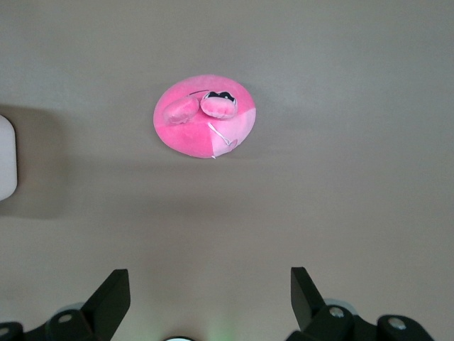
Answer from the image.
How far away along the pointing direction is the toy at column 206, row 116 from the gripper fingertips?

28.5 cm

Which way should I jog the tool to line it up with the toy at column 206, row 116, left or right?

left

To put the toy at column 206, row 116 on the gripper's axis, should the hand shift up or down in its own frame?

up

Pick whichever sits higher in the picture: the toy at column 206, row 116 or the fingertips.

the toy at column 206, row 116

